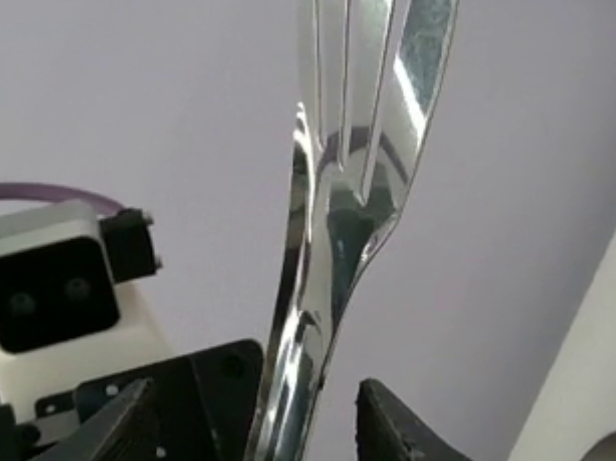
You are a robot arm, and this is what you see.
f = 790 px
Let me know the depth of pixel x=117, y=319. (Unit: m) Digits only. 0.258
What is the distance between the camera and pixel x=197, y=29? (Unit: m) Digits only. 0.800
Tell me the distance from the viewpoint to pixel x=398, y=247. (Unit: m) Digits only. 0.839
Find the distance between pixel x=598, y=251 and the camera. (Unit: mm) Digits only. 878
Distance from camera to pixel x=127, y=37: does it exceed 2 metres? no
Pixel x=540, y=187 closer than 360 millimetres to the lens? no
